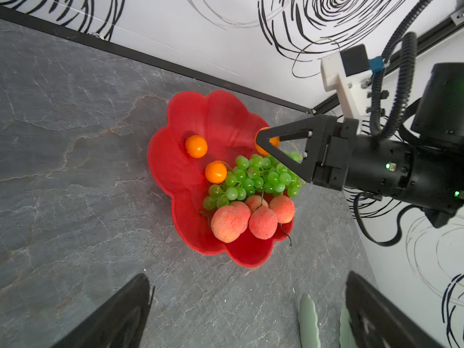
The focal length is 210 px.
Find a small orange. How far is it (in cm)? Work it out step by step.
Location: (197, 148)
Edges: (188, 138), (204, 154)
Size in pixels = √((204 - 188)² + (154 - 138)²) = 23 px
True size ≈ 3.2 cm
Distance from the camera = focal length · true size / size in pixels = 210 · 3.2 / 23 = 29.2 cm
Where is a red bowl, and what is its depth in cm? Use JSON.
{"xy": [216, 117], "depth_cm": 35.9}
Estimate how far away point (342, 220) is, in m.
0.57
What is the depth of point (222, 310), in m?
0.28
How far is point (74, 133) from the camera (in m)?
0.24
